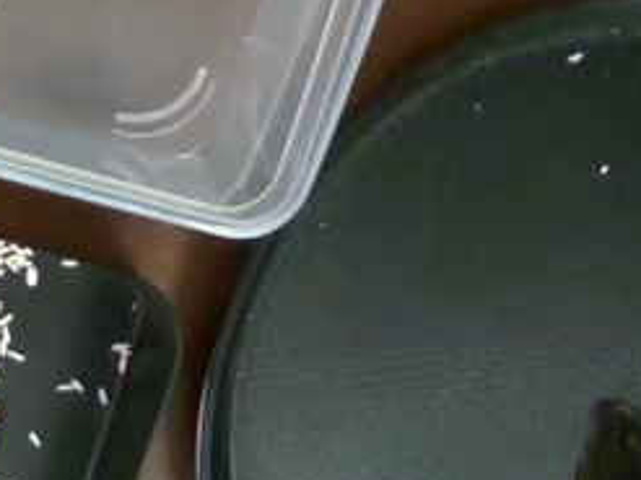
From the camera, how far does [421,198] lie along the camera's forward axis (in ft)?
1.166

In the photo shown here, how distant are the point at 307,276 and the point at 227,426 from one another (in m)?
0.069

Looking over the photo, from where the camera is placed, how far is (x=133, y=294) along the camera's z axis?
33.0 centimetres

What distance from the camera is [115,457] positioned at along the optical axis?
1.105 feet

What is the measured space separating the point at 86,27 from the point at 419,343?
0.614ft

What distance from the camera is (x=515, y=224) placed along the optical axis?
36.9 centimetres

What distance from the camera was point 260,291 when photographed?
1.124ft

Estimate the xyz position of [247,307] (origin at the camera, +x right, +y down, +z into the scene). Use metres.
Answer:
(-0.030, 0.026, 0.340)

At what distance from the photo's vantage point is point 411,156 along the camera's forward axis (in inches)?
13.81

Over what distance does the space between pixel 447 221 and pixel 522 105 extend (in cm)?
5.7

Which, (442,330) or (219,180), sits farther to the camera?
(442,330)

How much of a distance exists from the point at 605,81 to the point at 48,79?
22.8cm

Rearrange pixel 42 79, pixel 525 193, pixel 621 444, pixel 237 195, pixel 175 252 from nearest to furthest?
pixel 621 444 → pixel 237 195 → pixel 42 79 → pixel 175 252 → pixel 525 193

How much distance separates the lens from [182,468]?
35.1 cm

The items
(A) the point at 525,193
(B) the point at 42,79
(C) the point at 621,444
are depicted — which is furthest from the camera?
(A) the point at 525,193

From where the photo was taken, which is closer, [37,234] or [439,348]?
[37,234]

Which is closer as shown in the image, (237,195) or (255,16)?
(237,195)

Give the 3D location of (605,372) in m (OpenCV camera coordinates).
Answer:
(0.119, 0.055, 0.393)

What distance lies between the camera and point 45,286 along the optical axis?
31.8cm

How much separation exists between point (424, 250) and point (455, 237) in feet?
0.047

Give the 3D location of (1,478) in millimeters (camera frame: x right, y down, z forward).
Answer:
(-126, 95, 327)

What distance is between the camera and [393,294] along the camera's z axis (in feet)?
1.181

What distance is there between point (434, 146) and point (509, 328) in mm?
85
